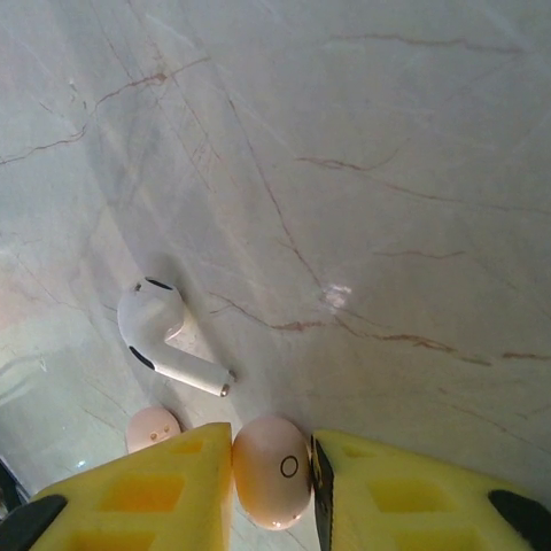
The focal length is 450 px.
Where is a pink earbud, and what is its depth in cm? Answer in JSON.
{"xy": [272, 480], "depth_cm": 8.8}
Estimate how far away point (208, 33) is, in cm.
7.5
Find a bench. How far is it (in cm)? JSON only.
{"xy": [424, 172], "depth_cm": 5.9}
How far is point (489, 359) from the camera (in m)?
0.061
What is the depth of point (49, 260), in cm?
15.3
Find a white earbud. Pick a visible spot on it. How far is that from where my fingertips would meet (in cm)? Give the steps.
Where the fingertips would meet: at (276, 447), depth ≈ 9.3 cm
White earbud: at (165, 333), depth ≈ 10.3 cm
Ahead = object depth - fingertip depth = 10.3 - 9.3 = 1.0 cm
Right of the fingertips ≈ -2.5 cm
Down from the fingertips ≈ -2.2 cm
Straight-line distance = sqrt(ahead^2 + right^2 + down^2) = sqrt(1.0^2 + (-2.5)^2 + (-2.2)^2) = 3.5 cm
